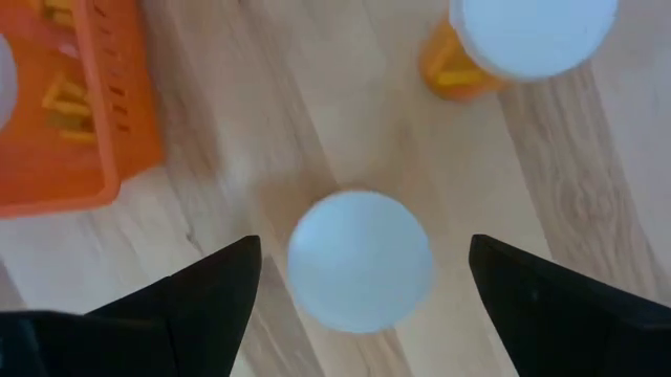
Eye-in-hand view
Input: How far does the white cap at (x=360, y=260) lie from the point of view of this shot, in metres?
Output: 0.103
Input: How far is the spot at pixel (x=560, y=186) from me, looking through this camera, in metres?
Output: 0.166
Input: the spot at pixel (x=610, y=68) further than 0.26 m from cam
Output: no
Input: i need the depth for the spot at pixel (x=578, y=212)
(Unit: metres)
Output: 0.168
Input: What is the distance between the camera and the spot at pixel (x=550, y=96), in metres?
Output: 0.162
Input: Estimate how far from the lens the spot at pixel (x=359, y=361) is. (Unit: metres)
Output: 0.177
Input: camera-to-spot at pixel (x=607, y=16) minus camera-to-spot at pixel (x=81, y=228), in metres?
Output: -0.075
